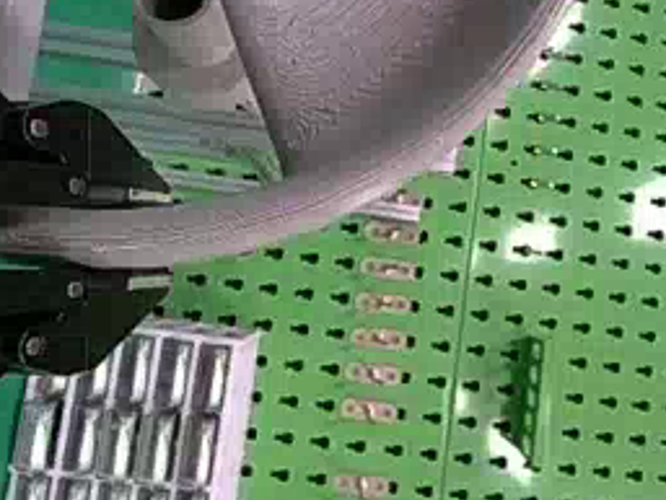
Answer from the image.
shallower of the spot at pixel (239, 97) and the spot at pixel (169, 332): the spot at pixel (239, 97)
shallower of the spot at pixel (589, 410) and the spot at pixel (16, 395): the spot at pixel (16, 395)
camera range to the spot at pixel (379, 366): 77.8 centimetres
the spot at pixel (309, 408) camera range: 77.8 centimetres
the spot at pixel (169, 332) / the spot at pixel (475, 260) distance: 41.6 centimetres
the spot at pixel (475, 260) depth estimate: 78.6 centimetres
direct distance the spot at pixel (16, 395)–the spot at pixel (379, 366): 42.6 centimetres
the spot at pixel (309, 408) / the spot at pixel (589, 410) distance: 39.6 centimetres
